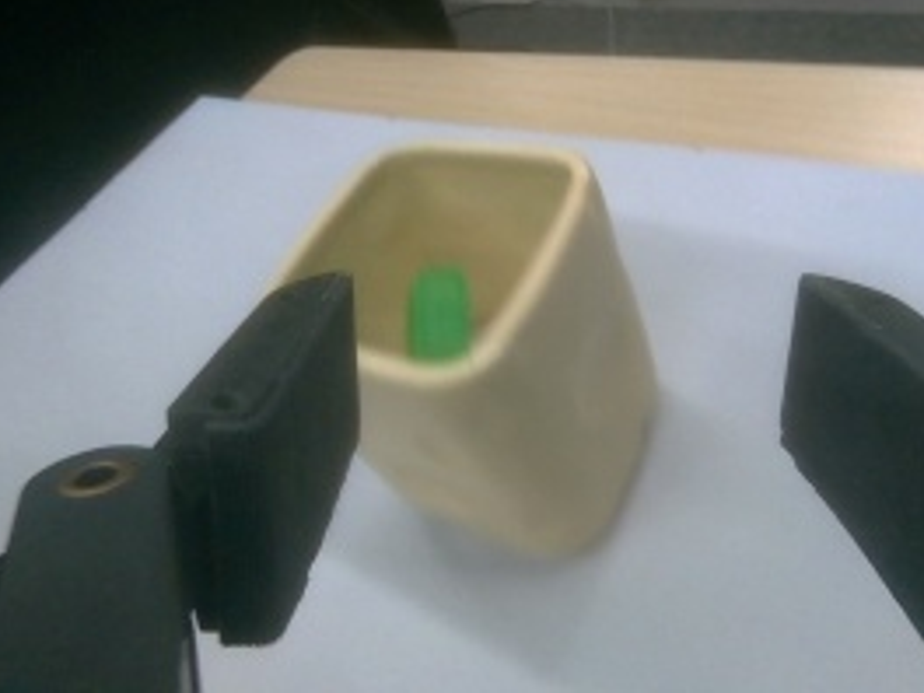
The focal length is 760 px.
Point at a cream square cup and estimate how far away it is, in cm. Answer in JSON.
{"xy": [505, 428], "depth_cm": 19.0}
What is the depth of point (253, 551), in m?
0.07
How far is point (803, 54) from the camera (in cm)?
148.5
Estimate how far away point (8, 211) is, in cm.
92.1
